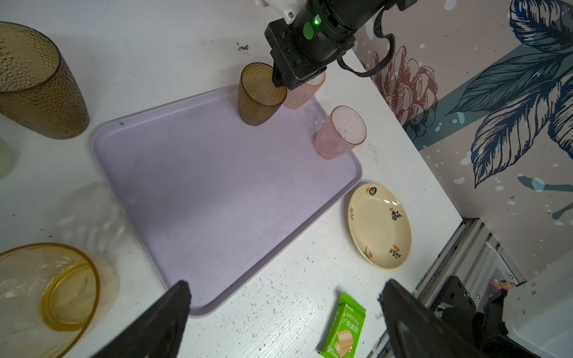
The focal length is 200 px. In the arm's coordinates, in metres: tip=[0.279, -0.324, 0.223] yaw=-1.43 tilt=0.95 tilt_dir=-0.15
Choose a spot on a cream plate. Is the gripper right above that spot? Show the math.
Cream plate: pixel (379, 224)
Going straight down, the gripper lands at: (225, 280)
Offset right in the image: about 0.285 m
Offset up in the image: about 0.089 m
Image right, in the arm's axes = (cos(yaw), sin(yaw)) = (cos(-1.43), sin(-1.43)) = (0.140, -0.990)
Image up, in the arm's axes = (-sin(yaw), cos(yaw)) = (0.990, 0.140)
Move = offset right * image right + offset up * image up = 0.285 * (0.140, -0.990) + 0.089 * (0.990, 0.140) = (0.128, -0.270) m
New position = tip + move = (0.279, -0.324) + (0.128, -0.270) = (0.407, -0.594) m
Length of the move = sqrt(0.128^2 + (-0.270)^2) = 0.299 m
Lined up (within 0.02 m)? 0.299 >= 0.02, so no
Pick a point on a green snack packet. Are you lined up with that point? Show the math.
Green snack packet: pixel (343, 337)
Going straight down, the gripper lands at: (225, 280)
Offset right in the image: about 0.171 m
Offset up in the image: about -0.072 m
Image right, in the arm's axes = (cos(yaw), sin(yaw)) = (cos(-1.43), sin(-1.43)) = (0.140, -0.990)
Image up, in the arm's axes = (-sin(yaw), cos(yaw)) = (0.990, 0.140)
Move = offset right * image right + offset up * image up = 0.171 * (0.140, -0.990) + (-0.072) * (0.990, 0.140) = (-0.047, -0.179) m
New position = tip + move = (0.279, -0.324) + (-0.047, -0.179) = (0.232, -0.503) m
Length of the move = sqrt((-0.047)^2 + (-0.179)^2) = 0.185 m
Lined up (within 0.02 m)? 0.185 >= 0.02, so no
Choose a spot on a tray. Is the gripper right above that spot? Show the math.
Tray: pixel (221, 187)
Going straight down, the gripper lands at: (225, 280)
Offset right in the image: about -0.019 m
Offset up in the image: about 0.120 m
Image right, in the arm's axes = (cos(yaw), sin(yaw)) = (cos(-1.43), sin(-1.43)) = (0.140, -0.990)
Image up, in the arm's axes = (-sin(yaw), cos(yaw)) = (0.990, 0.140)
Move = offset right * image right + offset up * image up = -0.019 * (0.140, -0.990) + 0.120 * (0.990, 0.140) = (0.116, 0.036) m
New position = tip + move = (0.279, -0.324) + (0.116, 0.036) = (0.395, -0.288) m
Length of the move = sqrt(0.116^2 + 0.036^2) = 0.121 m
Lined up (within 0.02 m)? 0.121 >= 0.02, so no
